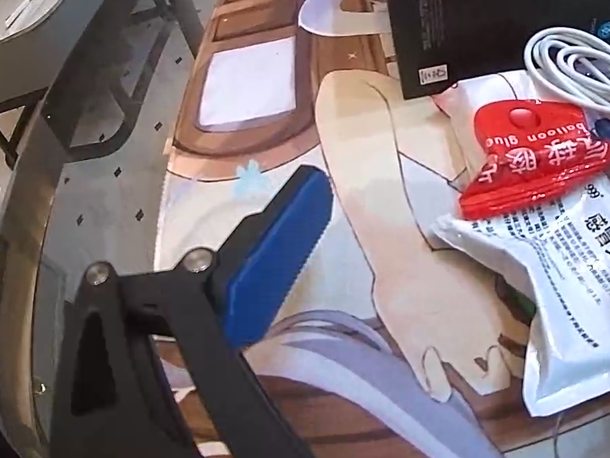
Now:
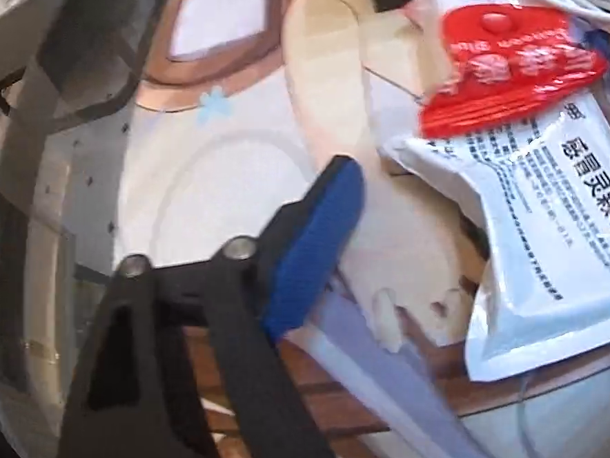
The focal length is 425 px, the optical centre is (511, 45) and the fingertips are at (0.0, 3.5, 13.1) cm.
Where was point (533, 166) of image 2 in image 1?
[561, 240]
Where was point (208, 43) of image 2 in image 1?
[239, 116]
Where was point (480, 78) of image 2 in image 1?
[513, 168]
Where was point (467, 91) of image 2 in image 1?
[501, 179]
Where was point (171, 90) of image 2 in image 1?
[203, 160]
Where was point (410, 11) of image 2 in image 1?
[439, 101]
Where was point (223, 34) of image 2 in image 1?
[254, 109]
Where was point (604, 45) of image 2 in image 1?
out of view
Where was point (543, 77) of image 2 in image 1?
[565, 166]
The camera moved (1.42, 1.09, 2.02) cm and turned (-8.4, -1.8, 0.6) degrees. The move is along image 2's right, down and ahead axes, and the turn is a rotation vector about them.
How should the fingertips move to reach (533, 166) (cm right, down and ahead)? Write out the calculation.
Same point in image 1: (561, 240)
Lens distortion: too large to triangulate
Depth by eye ≈ 11.9 cm
Right of the camera = (x - centre x) × depth / focal length = (533 - 511) × 11.9 / 425 = 0.6 cm
Down from the camera = (y - centre y) × depth / focal length = (166 - 45) × 11.9 / 425 = 3.4 cm
Offset = (right, down, depth) - fingertips = (0.6, 3.4, 11.9) - (0.0, 3.5, 13.1) = (0.6, -0.1, -1.2) cm
Between the fingers? yes
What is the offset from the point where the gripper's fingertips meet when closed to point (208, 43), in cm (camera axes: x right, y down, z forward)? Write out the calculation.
Same point in image 1: (239, 116)
Lens distortion: too large to triangulate
Depth by eye ≈ 16.1 cm
Right of the camera ≈ -14.1 cm
Down from the camera ≈ -0.1 cm
Offset = (right, down, depth) - fingertips = (-14.1, -0.1, 16.1) - (0.0, 3.5, 13.1) = (-14.1, -3.6, 3.0) cm
Between the fingers? no
